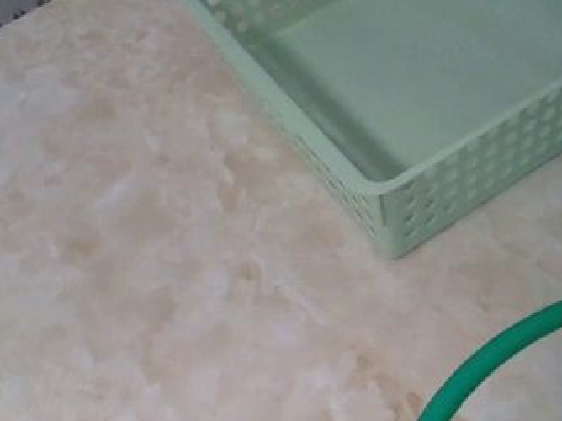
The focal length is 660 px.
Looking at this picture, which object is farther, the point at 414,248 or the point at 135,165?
the point at 135,165

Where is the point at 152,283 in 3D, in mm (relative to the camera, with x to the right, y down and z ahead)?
(-78, 46, 424)

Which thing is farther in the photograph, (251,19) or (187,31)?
(187,31)

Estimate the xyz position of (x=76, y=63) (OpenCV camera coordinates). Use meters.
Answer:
(-0.164, -0.119, 0.576)

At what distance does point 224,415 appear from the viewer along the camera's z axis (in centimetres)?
36.1

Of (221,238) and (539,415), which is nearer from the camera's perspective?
(539,415)

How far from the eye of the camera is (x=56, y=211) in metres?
0.478

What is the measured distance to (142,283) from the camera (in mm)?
426

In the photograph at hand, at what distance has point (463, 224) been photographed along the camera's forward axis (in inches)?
15.84

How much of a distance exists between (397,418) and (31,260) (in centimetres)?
26.2

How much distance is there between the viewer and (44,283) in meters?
0.442

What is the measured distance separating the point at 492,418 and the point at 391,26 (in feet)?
1.061

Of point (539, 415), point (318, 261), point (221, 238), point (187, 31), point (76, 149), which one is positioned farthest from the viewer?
point (187, 31)

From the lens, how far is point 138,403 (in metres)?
0.376

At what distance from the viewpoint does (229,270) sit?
1.373 feet

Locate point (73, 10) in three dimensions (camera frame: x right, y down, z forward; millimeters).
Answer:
(-180, -174, 623)

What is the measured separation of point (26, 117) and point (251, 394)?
306mm

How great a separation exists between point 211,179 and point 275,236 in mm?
71

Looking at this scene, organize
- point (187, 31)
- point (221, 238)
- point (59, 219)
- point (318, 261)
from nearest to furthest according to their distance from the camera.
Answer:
point (318, 261) < point (221, 238) < point (59, 219) < point (187, 31)

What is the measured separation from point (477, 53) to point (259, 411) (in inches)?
12.08

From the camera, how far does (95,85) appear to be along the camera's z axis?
555 mm

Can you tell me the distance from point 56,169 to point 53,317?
0.125 meters

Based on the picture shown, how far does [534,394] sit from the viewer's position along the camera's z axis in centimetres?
32.9
